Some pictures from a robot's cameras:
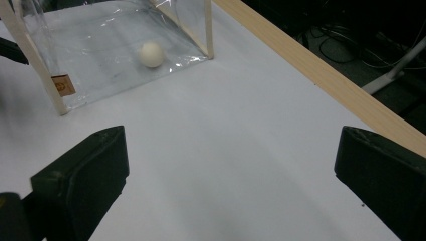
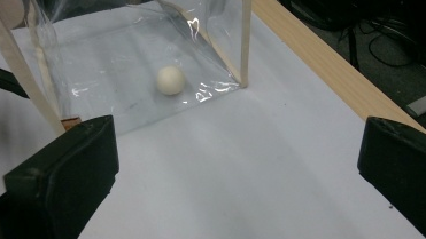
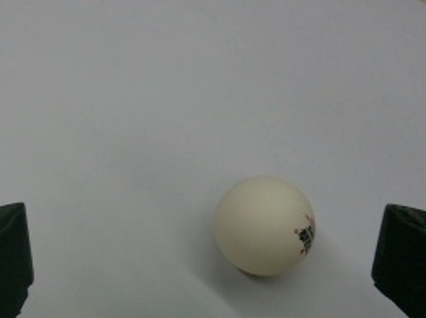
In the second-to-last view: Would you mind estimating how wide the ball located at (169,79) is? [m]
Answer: It measures about 0.041 metres.
